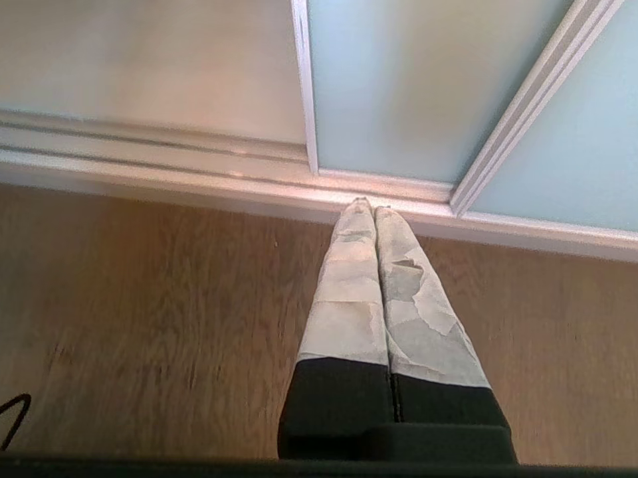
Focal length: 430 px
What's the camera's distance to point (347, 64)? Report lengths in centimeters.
About 43.3 centimeters.
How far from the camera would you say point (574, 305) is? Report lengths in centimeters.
About 68.6 centimeters.
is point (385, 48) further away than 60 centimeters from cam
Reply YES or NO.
NO.
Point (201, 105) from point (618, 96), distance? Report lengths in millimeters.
About 583 millimeters.
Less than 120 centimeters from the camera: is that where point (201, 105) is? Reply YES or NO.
YES.
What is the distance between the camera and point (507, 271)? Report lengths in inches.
About 27.6 inches.
